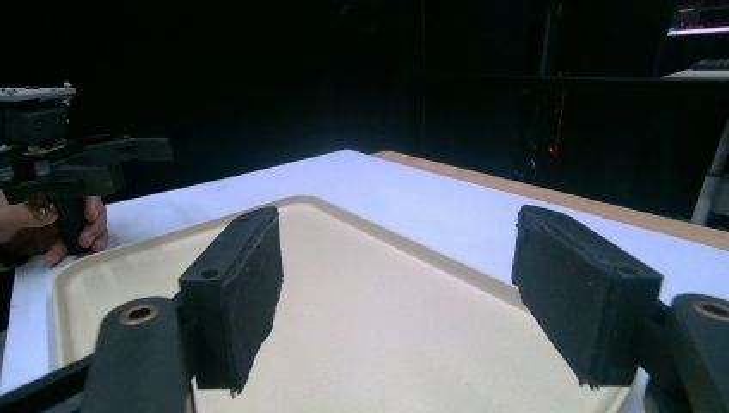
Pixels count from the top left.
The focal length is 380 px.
What depth would a depth sensor at the camera report for the bare tray located at (370, 250)? [inches]

Approximately 14.0 in.

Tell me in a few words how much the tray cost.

Can't tell from the photo

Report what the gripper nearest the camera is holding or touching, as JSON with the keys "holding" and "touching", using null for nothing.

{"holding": null, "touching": null}

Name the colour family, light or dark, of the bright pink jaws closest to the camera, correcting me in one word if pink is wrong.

Dark

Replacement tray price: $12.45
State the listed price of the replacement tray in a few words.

$12.45

Which lies at the greater depth: the point at (475, 133) or the point at (117, 181)?

Probably the point at (475, 133).

